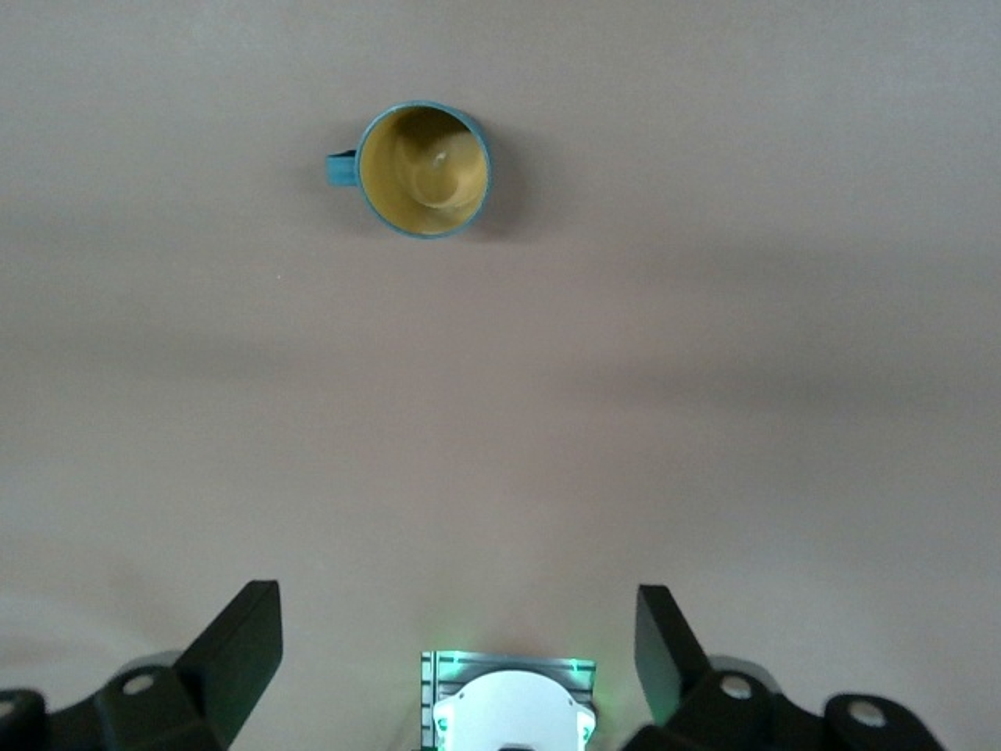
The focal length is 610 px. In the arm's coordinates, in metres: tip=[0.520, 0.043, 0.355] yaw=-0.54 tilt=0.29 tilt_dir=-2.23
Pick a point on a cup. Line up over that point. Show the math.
Cup: at (418, 165)
Where the gripper would land: (500, 278)
Gap right in the picture ≈ -0.062 m
Gap up in the picture ≈ 0.090 m
Picture right, in the arm's axes = (cos(yaw), sin(yaw)) = (cos(-0.54), sin(-0.54)) = (0.858, -0.514)
Picture up, in the arm's axes = (-sin(yaw), cos(yaw)) = (0.514, 0.858)
Move = gap right × picture right + gap up × picture up = -0.062 × (0.858, -0.514) + 0.090 × (0.514, 0.858) = (-0.007, 0.109) m
New position = tip + move = (0.520, 0.043) + (-0.007, 0.109) = (0.513, 0.152) m
Distance to move = √((-0.007)² + 0.109²) = 0.109 m
Lined up before the move (within 0.02 m)? 0.109 ≥ 0.02, so no
